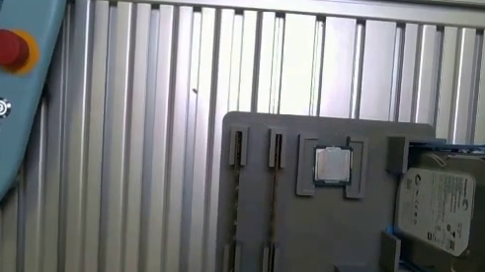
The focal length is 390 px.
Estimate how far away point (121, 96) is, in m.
0.372
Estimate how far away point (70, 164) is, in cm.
37.2
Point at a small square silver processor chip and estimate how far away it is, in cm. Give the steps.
Location: (332, 161)
Edge pixels: (332, 147), (332, 184)
Size in the image = 184 - 147 = 37 px
Physical size ≈ 3.5 cm
Depth = focal length · physical size / size in the image = 390 · 3.5 / 37 = 36.9 cm
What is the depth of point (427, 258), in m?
0.312
